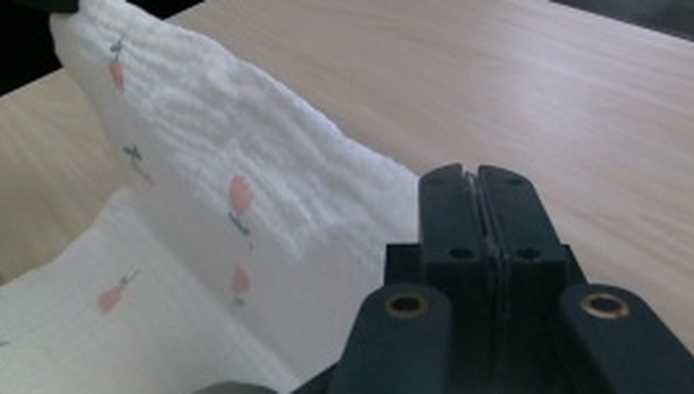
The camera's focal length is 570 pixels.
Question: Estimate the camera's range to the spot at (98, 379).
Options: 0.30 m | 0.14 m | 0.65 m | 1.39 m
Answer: 0.30 m

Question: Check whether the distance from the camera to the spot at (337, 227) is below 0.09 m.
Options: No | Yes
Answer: No

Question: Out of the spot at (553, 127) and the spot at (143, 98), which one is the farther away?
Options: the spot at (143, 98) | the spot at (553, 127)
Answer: the spot at (553, 127)

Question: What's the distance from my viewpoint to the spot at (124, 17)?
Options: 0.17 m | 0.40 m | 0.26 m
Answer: 0.26 m

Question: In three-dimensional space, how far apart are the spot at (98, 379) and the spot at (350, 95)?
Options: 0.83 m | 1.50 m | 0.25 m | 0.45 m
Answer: 0.25 m

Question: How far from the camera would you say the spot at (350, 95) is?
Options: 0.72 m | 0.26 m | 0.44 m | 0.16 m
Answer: 0.44 m

